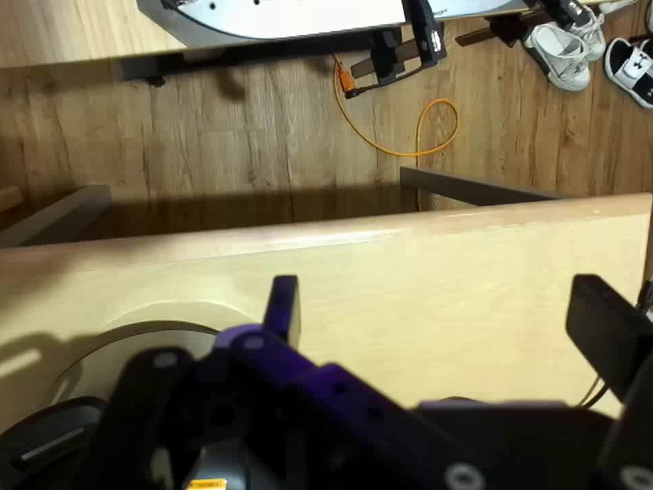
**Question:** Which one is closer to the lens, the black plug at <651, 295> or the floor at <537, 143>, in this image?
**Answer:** The nearer one is the black plug.

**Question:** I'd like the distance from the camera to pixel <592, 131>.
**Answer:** That's 163.8 cm.

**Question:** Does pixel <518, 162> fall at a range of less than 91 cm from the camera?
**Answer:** No.

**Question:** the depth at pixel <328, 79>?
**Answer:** That's 131.9 cm.

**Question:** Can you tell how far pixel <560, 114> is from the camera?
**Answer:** Pixel <560, 114> sits about 159.2 cm away.

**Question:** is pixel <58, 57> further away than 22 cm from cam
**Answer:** Yes.

